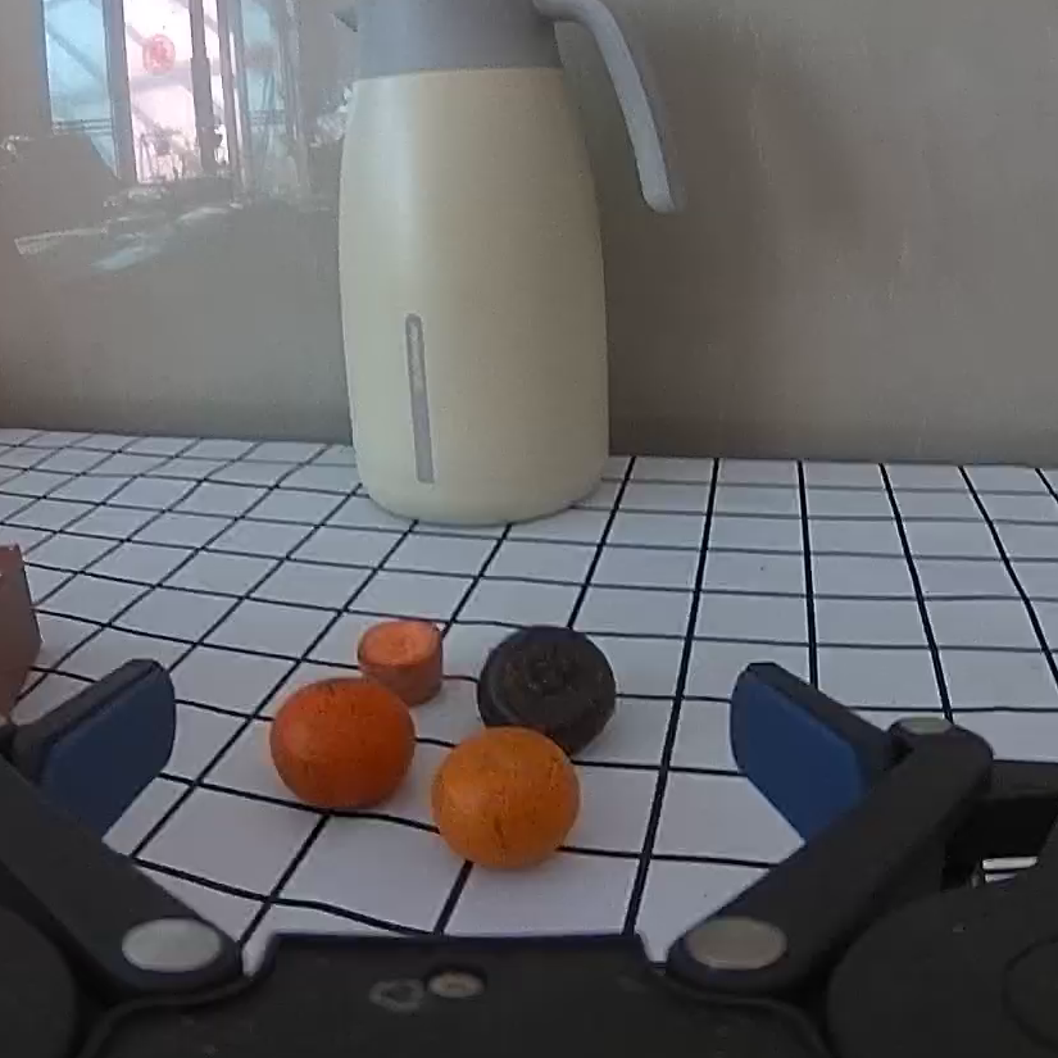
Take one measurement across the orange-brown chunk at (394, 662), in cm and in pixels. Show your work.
Physical span ≈ 2.8 cm
Endpoints: (358, 662), (443, 662)
Apparent span = 443 − 358 = 85 px
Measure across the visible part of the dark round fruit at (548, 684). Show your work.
Physical span ≈ 4.3 cm
Endpoints: (485, 662), (615, 708)
Apparent span = √((615 − 485)² + (708 − 662)²) = 138 px
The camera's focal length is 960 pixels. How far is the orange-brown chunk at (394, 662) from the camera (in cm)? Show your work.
Depth = focal length × physical span ÷ apparent span = 960 × 2.8 ÷ 85 = 31.6 cm
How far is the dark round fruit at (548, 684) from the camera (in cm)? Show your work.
Depth = focal length × physical span ÷ apparent span = 960 × 4.3 ÷ 138 = 29.9 cm
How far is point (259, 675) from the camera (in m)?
0.343
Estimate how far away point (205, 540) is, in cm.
46.1
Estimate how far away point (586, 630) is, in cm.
36.0
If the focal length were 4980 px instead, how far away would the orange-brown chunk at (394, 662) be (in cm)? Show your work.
Depth = focal length × physical span ÷ apparent span = 4980 × 2.8 ÷ 85 = 164.0 cm
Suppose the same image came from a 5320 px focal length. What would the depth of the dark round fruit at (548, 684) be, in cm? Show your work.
Depth = focal length × physical span ÷ apparent span = 5320 × 4.3 ÷ 138 = 165.8 cm
